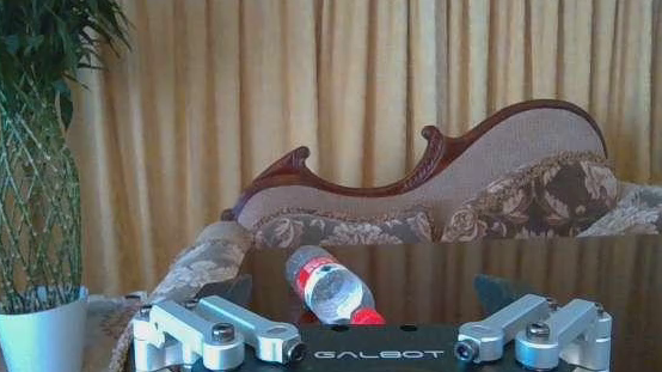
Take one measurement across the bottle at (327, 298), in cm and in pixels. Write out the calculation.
Real size ≈ 6.8 cm
Endpoints: (313, 313), (353, 273)
Size in pixels = √((353 - 313)² + (313 - 273)²) = 57 px
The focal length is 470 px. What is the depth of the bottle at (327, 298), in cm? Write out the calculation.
Depth = focal length · real size / size in pixels = 470 · 6.8 / 57 = 56.1 cm
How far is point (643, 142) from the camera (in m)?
2.648
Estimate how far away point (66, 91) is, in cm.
183.3
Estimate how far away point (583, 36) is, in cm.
259.1
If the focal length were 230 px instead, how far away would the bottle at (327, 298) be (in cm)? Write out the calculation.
Depth = focal length · real size / size in pixels = 230 · 6.8 / 57 = 27.4 cm
